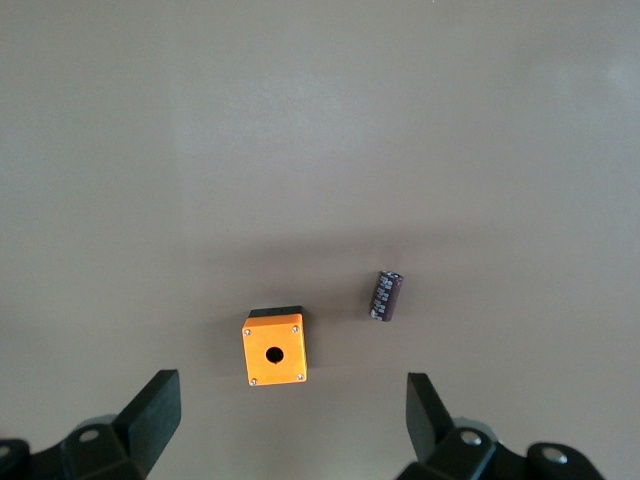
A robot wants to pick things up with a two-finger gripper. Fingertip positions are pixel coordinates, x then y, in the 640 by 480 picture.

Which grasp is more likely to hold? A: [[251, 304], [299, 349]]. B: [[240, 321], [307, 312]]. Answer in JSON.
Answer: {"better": "B", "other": "finger_hits_object"}

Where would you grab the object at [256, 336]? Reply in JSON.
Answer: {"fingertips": [[241, 323], [309, 331]]}

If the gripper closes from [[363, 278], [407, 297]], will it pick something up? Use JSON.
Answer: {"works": true}

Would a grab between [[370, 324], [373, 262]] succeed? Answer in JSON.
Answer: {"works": false, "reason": "slips"}

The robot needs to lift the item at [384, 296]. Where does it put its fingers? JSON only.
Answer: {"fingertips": [[366, 289], [401, 297]]}

